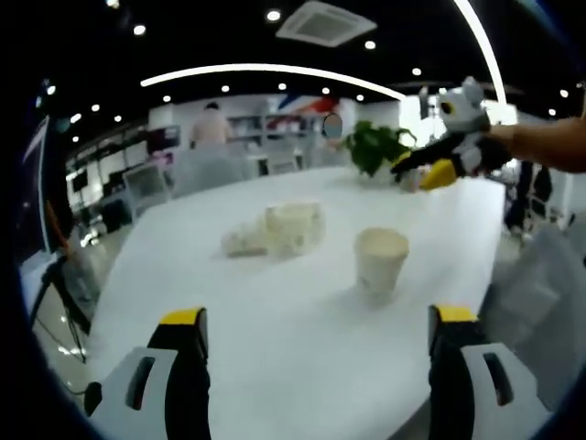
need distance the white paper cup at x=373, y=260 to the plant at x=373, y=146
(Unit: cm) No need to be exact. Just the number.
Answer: 63
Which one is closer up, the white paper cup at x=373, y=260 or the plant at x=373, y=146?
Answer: white paper cup
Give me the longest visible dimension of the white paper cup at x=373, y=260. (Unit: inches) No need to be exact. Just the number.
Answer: 3
